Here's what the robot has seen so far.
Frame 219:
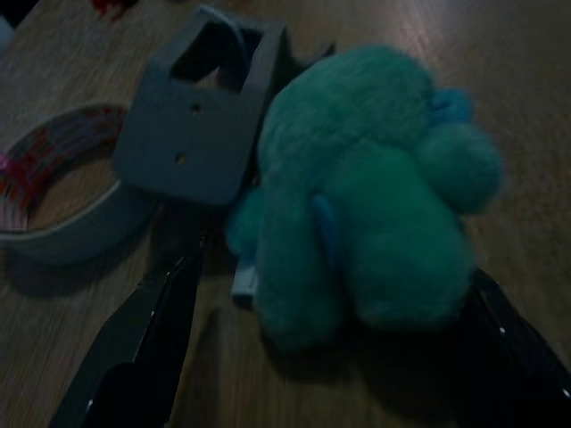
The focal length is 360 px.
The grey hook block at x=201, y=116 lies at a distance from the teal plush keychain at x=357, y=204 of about 64 millimetres.
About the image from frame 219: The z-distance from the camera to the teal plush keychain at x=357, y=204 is 78 millimetres.
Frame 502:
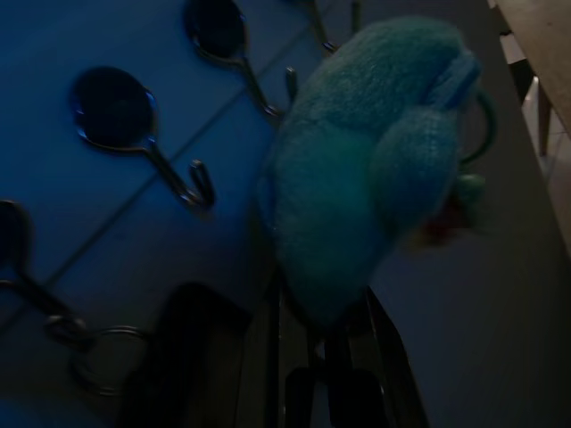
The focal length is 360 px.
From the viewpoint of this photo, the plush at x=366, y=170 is 70 millimetres away.
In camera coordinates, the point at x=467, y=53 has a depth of 78 millimetres.
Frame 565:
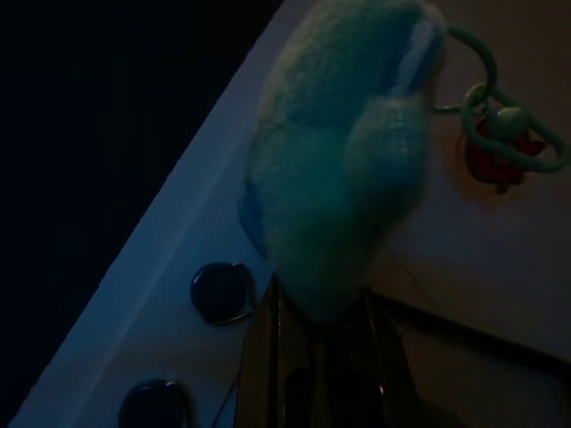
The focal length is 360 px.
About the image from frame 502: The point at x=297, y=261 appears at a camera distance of 73 millimetres.
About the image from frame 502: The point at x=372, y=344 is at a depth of 72 millimetres.
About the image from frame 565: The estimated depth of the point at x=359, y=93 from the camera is 71 millimetres.
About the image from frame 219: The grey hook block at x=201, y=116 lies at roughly 115 millimetres from the camera.
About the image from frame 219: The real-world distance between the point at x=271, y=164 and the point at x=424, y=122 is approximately 41 millimetres.
